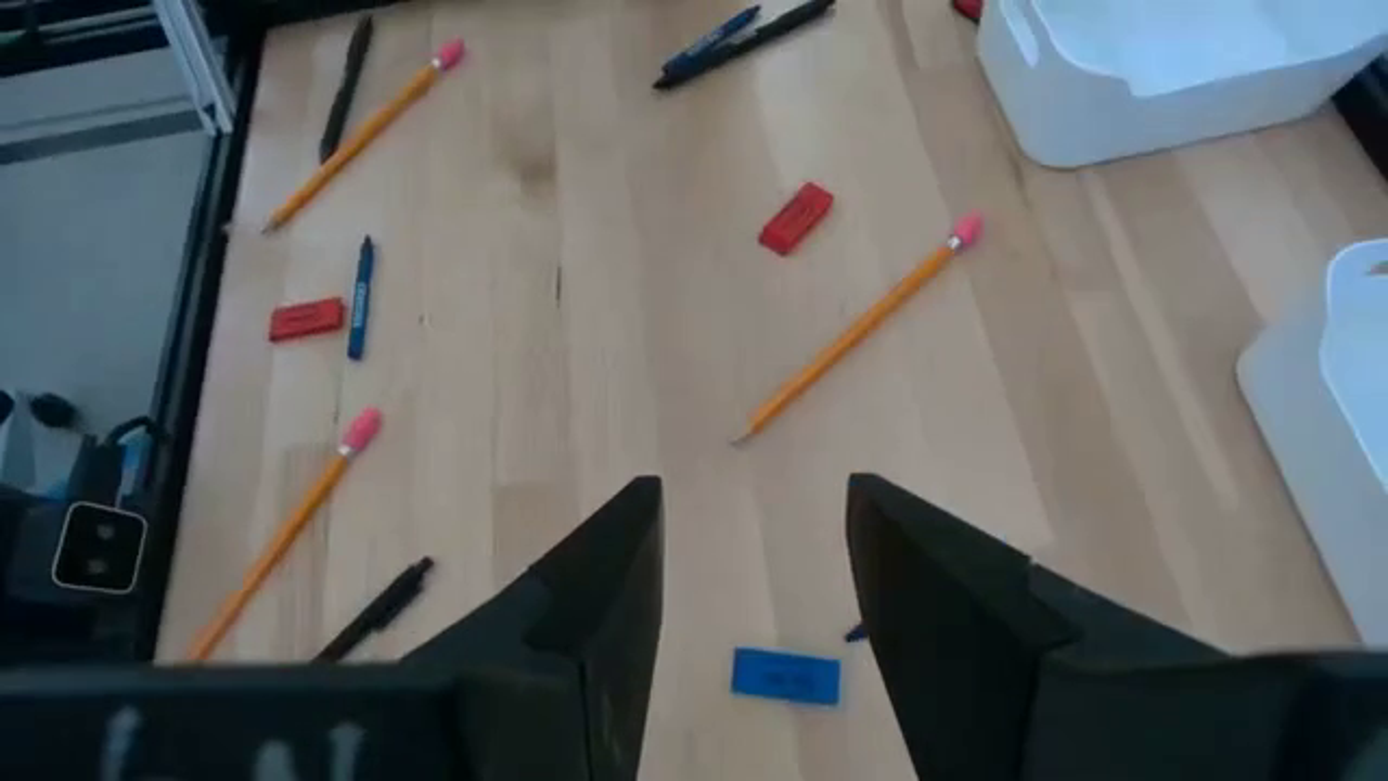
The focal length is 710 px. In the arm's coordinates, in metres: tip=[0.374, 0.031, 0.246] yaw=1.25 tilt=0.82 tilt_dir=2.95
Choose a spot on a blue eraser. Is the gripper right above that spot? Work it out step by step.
Blue eraser: at (786, 673)
Going straight down, the gripper lands at: (788, 656)
Gap right in the picture ≈ -0.002 m
Gap up in the picture ≈ -0.008 m
Picture right, in the arm's axes = (cos(yaw), sin(yaw)) = (cos(1.25), sin(1.25)) = (0.315, 0.949)
Picture up, in the arm's axes = (-sin(yaw), cos(yaw)) = (-0.949, 0.315)
Move = gap right · picture right + gap up · picture up = -0.002 · (0.315, 0.949) + (-0.008) · (-0.949, 0.315) = (0.007, -0.004) m
New position = tip + move = (0.374, 0.031) + (0.007, -0.004) = (0.381, 0.027) m
Distance to move = √(0.007² + (-0.004)²) = 0.008 m
Lined up (within 0.02 m)? 0.008 < 0.02, so yes
